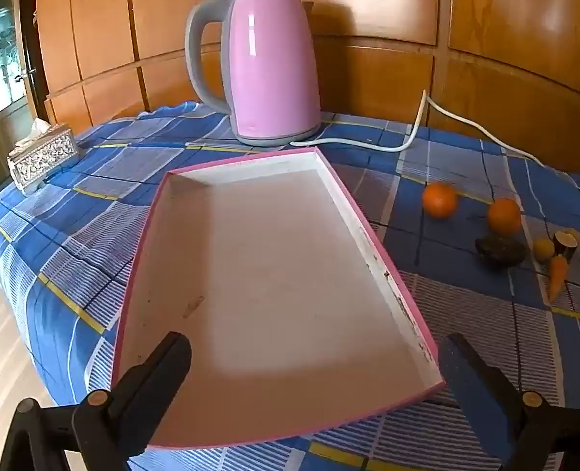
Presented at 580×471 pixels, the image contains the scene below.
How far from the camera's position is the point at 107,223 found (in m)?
0.32

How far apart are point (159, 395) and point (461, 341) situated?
0.10 m

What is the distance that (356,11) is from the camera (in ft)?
1.37

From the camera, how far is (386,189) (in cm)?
32.6

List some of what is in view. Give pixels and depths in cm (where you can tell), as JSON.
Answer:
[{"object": "tissue box", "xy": [42, 159]}, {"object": "pink tray", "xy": [393, 277], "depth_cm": 18.7}, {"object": "pink kettle", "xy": [272, 69], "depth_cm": 36.5}]

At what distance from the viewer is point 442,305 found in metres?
0.20

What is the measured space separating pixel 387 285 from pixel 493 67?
0.47m

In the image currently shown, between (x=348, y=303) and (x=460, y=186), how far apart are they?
9.59 inches

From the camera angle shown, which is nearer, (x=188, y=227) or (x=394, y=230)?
(x=394, y=230)

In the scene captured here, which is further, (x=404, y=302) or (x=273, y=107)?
(x=273, y=107)

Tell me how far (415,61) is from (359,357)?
1.649ft

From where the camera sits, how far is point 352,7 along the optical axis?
414mm

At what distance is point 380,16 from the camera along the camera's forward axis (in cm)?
40.6

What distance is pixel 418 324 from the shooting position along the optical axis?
15.7 cm

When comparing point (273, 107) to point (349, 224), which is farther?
point (273, 107)

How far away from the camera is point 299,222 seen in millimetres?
281

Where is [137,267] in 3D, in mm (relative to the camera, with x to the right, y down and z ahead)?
(-123, 25, 216)

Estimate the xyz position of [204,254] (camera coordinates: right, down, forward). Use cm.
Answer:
(-7.6, 1.6, 25.7)
